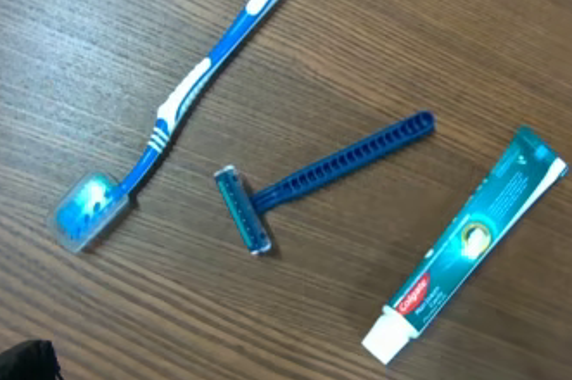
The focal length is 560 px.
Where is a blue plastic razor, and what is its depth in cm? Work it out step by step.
Pixel: (247, 206)
Edges: (231, 216), (433, 120)
Apparent size = sqrt((433 - 231)**2 + (216 - 120)**2) = 224 px
True size ~ 11.2 cm
Distance = focal length * true size / apparent size = 560 * 11.2 / 224 = 28.0 cm
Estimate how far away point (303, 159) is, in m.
0.286
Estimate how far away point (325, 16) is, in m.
0.293
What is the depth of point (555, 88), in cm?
30.9
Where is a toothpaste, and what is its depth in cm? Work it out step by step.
Pixel: (531, 168)
Edges: (366, 346), (547, 146)
Apparent size = sqrt((547 - 366)**2 + (346 - 146)**2) = 270 px
True size ~ 14.2 cm
Distance = focal length * true size / apparent size = 560 * 14.2 / 270 = 29.5 cm
